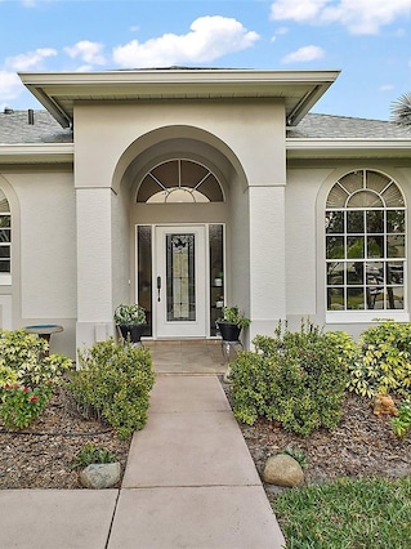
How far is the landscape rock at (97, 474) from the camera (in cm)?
383.2
